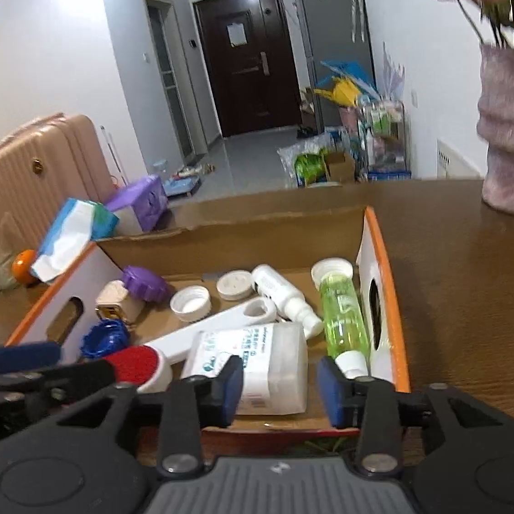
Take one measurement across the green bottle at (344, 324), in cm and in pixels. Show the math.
True size ≈ 3.1 cm
Edge pixels: (324, 327), (363, 322)
Apparent size = √((363 − 324)² + (327 − 322)²) = 39 px
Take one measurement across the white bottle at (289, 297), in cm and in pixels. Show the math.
True size ≈ 2.6 cm
Edge pixels: (278, 310), (298, 289)
Apparent size = √((298 − 278)² + (310 − 289)²) = 29 px
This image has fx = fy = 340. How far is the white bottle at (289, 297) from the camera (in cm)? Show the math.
Depth = focal length × true size / apparent size = 340 × 2.6 / 29 = 30.5 cm
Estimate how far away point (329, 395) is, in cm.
10.5
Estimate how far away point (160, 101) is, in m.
2.812
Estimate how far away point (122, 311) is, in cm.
32.8
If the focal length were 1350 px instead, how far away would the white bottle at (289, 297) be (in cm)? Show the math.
Depth = focal length × true size / apparent size = 1350 × 2.6 / 29 = 121.0 cm
